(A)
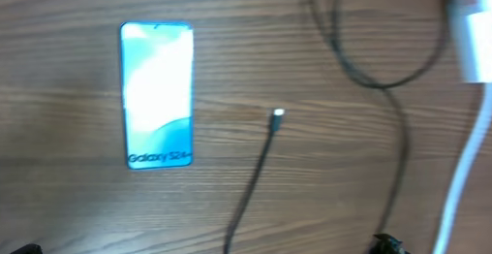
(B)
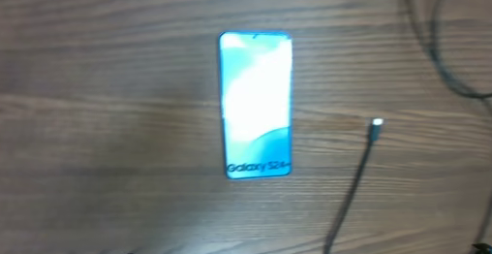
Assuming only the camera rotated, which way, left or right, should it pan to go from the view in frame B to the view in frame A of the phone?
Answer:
right
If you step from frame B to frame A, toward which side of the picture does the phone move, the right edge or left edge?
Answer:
left edge
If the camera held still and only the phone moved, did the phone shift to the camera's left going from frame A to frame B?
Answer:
no
